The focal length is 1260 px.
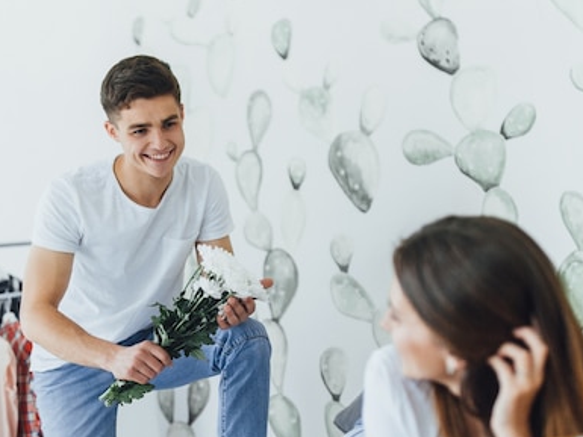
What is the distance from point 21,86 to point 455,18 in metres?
1.75

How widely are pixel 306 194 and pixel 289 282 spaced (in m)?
0.25

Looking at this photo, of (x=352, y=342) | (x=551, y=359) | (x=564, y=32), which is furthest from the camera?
(x=352, y=342)

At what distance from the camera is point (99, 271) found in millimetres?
2948

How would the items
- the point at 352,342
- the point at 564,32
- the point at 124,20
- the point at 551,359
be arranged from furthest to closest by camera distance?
the point at 124,20
the point at 352,342
the point at 564,32
the point at 551,359

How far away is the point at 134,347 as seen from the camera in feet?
8.52

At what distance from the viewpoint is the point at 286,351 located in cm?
336

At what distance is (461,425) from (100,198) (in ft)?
5.42

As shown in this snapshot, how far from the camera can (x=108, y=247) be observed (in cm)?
291

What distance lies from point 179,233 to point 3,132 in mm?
1424

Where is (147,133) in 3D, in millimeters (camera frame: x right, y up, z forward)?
(-321, 189, 2807)

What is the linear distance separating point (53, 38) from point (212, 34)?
0.71 meters

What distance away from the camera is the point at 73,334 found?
2698mm

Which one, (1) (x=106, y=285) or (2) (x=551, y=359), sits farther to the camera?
(1) (x=106, y=285)

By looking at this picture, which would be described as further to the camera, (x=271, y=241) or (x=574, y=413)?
(x=271, y=241)

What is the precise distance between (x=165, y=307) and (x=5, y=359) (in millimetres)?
928

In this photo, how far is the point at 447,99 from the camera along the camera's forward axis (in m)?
2.91

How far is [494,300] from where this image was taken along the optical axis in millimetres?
1261

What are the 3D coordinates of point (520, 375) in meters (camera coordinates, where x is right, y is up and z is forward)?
(0.23, -0.16, 1.26)

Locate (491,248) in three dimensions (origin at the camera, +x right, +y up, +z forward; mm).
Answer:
(201, -31, 1270)

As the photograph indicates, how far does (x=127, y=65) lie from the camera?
2825mm

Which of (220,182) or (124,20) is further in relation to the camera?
(124,20)

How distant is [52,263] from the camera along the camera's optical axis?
2818 millimetres
